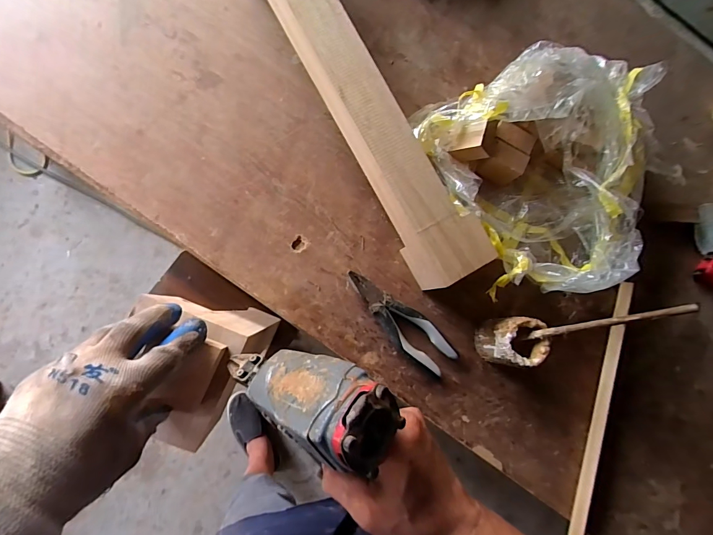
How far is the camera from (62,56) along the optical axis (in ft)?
1.769

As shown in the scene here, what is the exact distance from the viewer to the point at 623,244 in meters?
0.521

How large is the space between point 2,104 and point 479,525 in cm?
73.6

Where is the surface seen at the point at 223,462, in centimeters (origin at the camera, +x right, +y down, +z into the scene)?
(-40.6, 59.2, 115.9)

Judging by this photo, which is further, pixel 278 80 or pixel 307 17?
pixel 278 80

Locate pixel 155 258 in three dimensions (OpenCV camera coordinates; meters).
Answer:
(-0.627, -0.028, 1.186)

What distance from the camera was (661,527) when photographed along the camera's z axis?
560 millimetres

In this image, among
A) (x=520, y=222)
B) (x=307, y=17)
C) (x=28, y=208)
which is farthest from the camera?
(x=28, y=208)

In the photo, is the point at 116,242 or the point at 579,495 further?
the point at 116,242

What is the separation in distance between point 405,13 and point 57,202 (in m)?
1.153

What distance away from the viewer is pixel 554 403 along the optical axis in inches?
23.03

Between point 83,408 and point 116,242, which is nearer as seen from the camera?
point 83,408

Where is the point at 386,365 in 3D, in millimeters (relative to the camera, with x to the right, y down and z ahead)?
(44, 142, 553)

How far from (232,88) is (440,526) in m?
0.592

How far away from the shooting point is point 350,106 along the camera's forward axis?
48.5cm

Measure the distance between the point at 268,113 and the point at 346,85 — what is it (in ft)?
0.481

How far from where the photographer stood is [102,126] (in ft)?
1.742

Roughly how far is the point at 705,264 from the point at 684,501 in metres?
0.359

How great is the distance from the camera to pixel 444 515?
0.276 meters

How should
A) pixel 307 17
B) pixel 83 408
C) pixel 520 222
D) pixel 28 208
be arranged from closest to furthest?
pixel 83 408
pixel 307 17
pixel 520 222
pixel 28 208

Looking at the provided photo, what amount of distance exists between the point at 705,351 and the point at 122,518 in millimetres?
1432

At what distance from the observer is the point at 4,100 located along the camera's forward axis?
51.5cm

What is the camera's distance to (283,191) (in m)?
0.565
